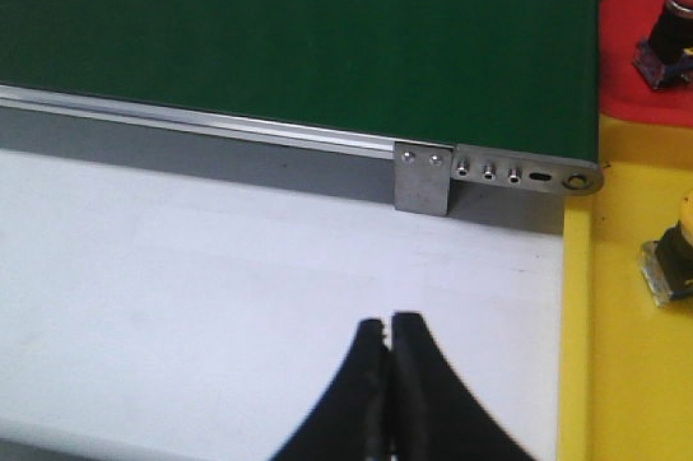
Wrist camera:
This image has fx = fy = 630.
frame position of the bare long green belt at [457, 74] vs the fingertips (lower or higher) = Higher
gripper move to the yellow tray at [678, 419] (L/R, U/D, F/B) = 14.7 cm right, then 15.2 cm down, then 16.8 cm forward
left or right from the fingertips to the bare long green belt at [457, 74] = Right
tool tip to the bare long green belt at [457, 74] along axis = 27.4 cm
